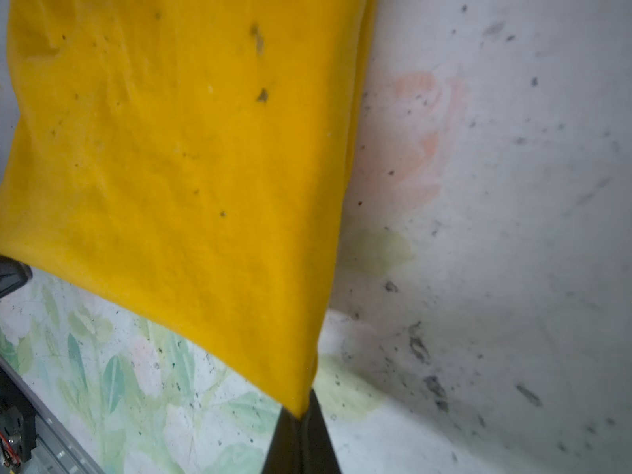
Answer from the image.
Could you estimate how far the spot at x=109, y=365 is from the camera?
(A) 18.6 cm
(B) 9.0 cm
A

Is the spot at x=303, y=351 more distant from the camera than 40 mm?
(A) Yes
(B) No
A

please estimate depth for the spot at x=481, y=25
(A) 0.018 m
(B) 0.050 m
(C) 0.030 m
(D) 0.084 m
D

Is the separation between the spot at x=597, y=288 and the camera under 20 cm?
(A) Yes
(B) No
A

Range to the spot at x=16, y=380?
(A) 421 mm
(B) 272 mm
B

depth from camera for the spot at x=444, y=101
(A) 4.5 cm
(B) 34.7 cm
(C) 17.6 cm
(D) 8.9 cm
D

